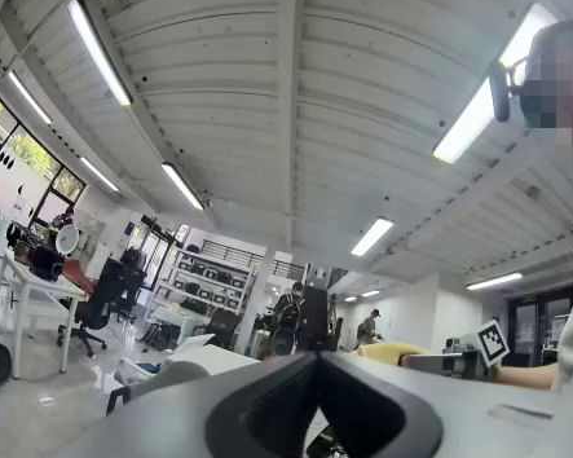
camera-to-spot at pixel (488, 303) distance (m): 2.9
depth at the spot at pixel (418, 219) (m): 2.4
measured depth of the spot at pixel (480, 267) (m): 2.7
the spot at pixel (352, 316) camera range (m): 4.9
